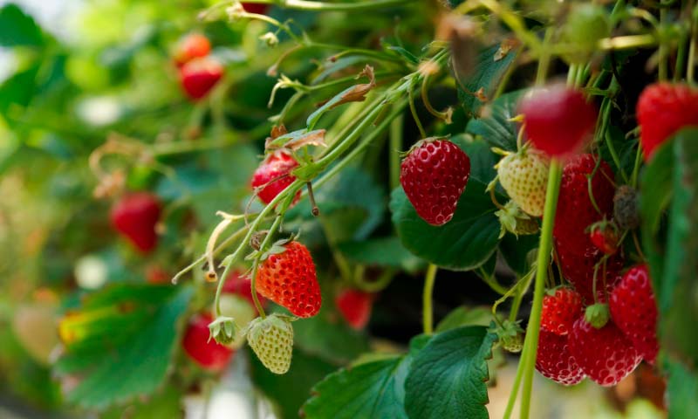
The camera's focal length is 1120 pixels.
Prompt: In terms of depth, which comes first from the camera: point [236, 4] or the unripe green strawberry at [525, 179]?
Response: The closer one is the unripe green strawberry at [525, 179].

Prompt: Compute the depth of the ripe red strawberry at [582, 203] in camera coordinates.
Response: The depth is 45.8 cm.

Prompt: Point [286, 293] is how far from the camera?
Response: 49.8 cm from the camera.

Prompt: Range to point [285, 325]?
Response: Point [285, 325] sits about 48.8 cm away.

